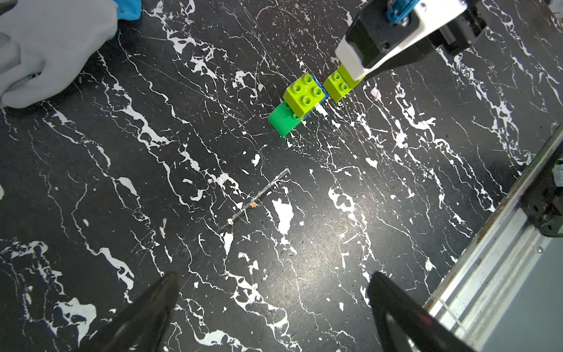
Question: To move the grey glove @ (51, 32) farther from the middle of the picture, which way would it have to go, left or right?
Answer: left

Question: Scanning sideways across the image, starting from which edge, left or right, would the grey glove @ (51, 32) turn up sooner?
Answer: left

